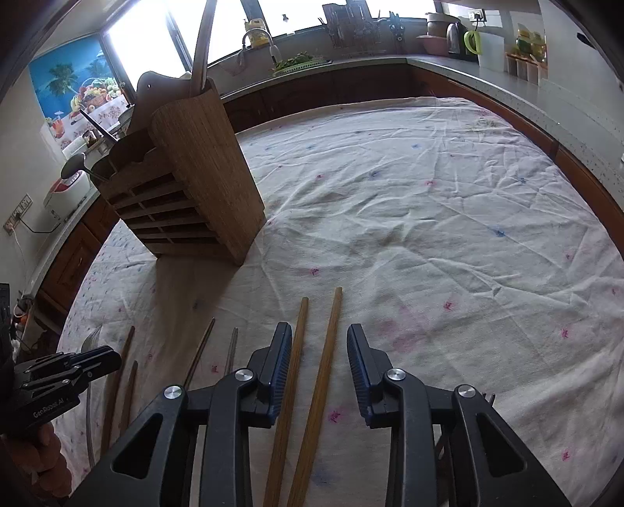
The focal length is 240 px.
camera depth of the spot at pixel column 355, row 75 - 32.4 inches
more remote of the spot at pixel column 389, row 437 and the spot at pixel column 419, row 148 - the spot at pixel column 419, row 148
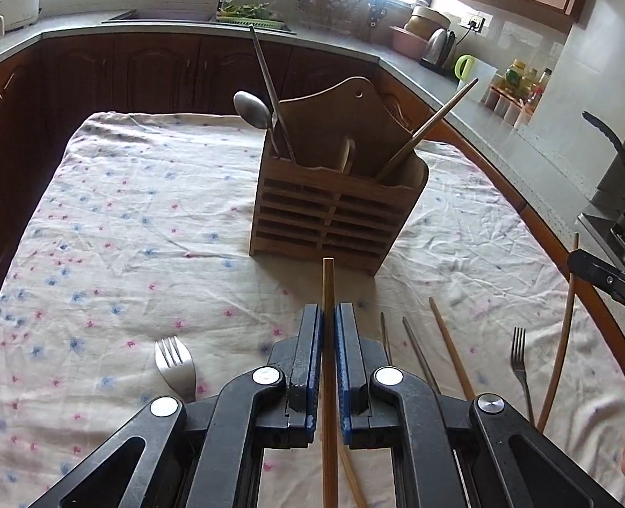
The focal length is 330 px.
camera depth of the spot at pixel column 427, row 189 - 21.2 inches
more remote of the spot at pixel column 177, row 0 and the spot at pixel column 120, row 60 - the spot at pixel column 177, row 0
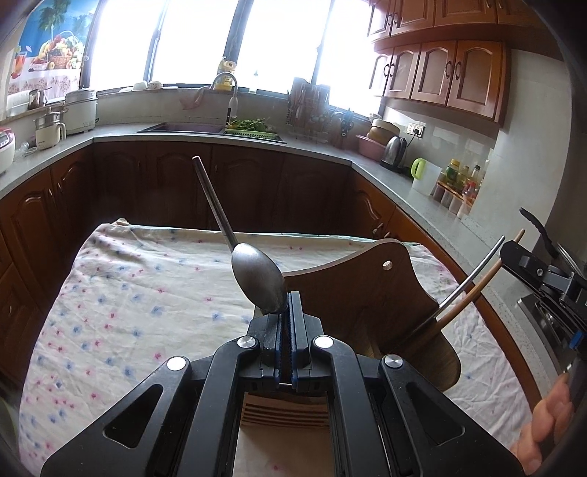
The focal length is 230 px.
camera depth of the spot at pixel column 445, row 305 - 5.5 inches
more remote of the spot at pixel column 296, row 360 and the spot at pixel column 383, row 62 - the spot at pixel column 383, row 62
